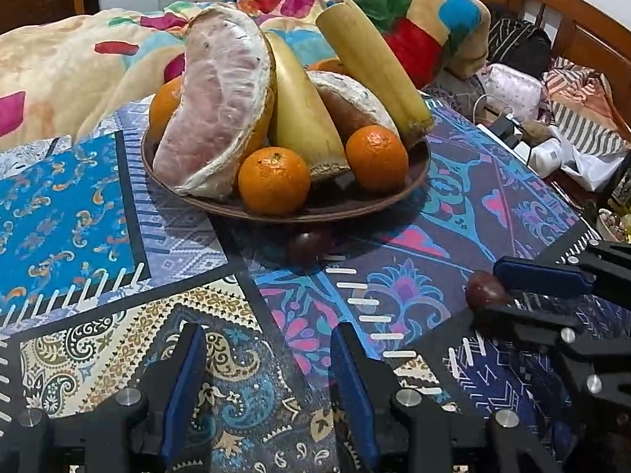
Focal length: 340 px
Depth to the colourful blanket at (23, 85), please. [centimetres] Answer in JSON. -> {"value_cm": 38.9}
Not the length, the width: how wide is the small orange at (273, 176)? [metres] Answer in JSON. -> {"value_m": 0.033}
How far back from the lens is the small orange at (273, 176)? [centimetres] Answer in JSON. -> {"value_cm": 14.8}
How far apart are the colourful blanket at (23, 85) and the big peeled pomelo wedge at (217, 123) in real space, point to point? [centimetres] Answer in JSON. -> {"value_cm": 47.1}
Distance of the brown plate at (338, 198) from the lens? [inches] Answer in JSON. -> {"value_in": 7.2}
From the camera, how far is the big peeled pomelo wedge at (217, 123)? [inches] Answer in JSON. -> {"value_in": 6.1}
